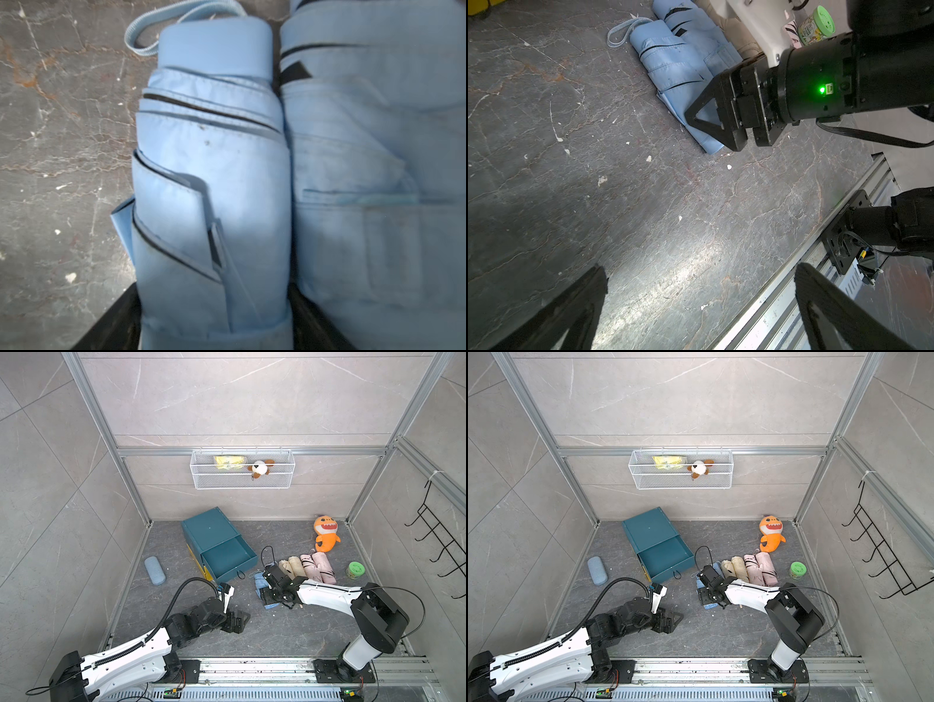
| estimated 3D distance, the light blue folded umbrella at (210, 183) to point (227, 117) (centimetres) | 2.3 |
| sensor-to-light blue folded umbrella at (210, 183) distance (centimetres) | 7.0 |
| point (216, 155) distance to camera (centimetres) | 7.1 |
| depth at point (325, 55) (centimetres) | 7.7 |
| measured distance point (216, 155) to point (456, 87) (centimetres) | 8.0 |
